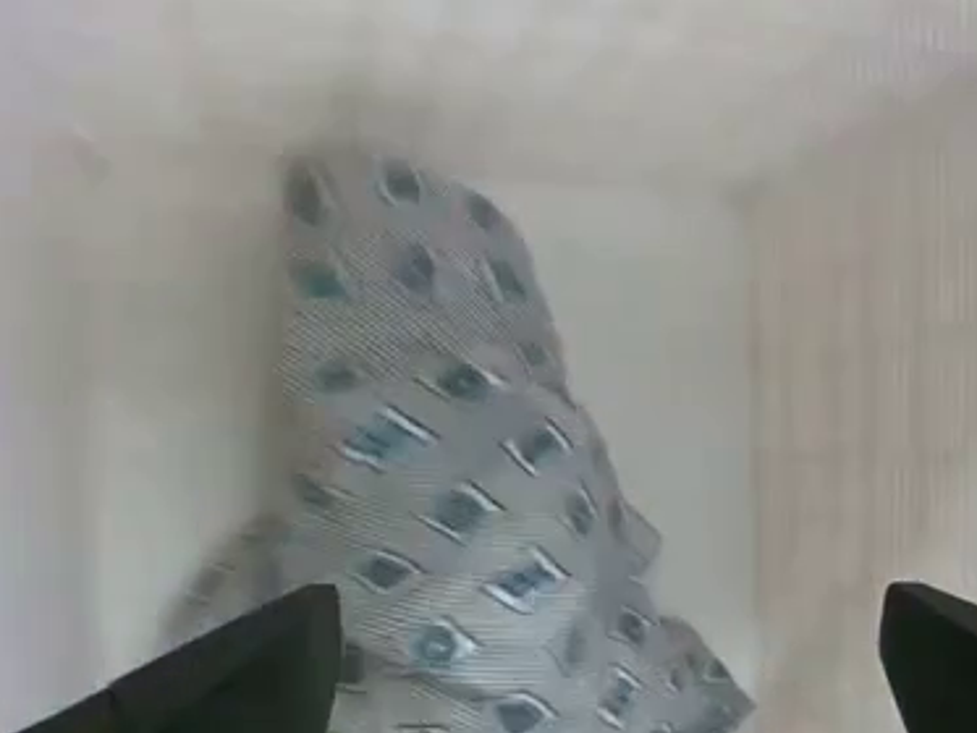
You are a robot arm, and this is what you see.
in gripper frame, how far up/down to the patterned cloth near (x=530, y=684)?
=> down by 80 mm
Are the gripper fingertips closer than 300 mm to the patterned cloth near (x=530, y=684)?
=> yes
